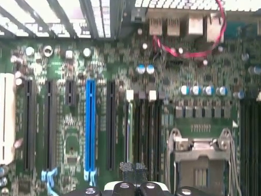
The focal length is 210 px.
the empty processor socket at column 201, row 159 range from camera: 8.7 inches
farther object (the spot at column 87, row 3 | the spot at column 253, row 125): The spot at column 253, row 125
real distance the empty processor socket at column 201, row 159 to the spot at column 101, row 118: 4.5 inches
